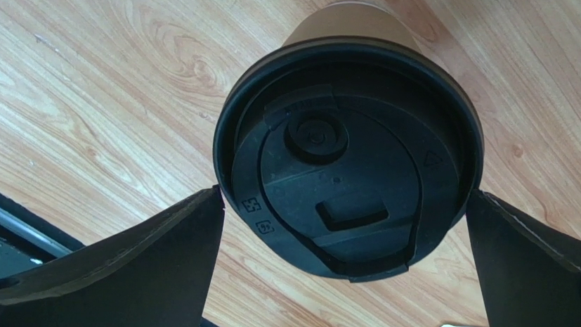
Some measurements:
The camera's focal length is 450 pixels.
gripper aperture needed for the lid? (Unit: mm)
~80 mm
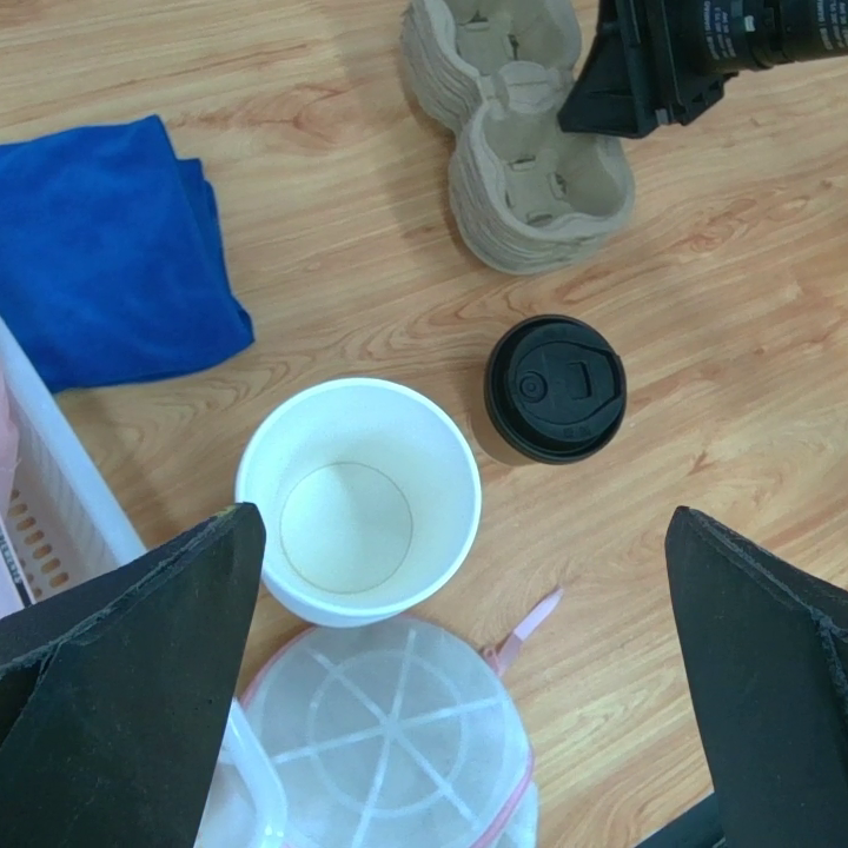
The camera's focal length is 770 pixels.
gripper aperture needed for the black lid near x=554, y=381? (Unit: mm)
~83 mm
